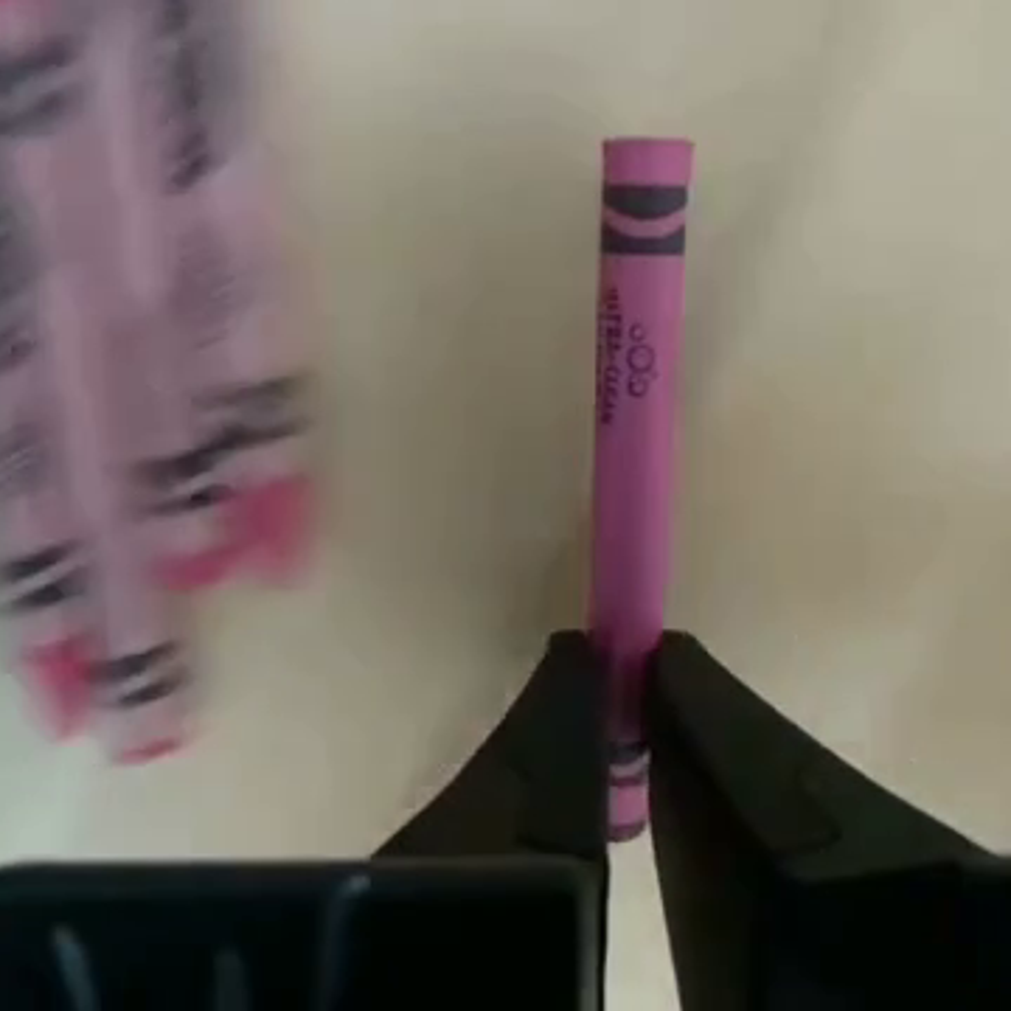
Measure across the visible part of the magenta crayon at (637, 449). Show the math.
Actual span ≈ 7.7 cm
Endpoints: (624, 838), (648, 139)
Span in the image = √((648 − 624)² + (838 − 139)²) = 699 px
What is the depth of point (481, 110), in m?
0.094
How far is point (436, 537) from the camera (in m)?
0.107
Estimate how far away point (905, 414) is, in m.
0.109
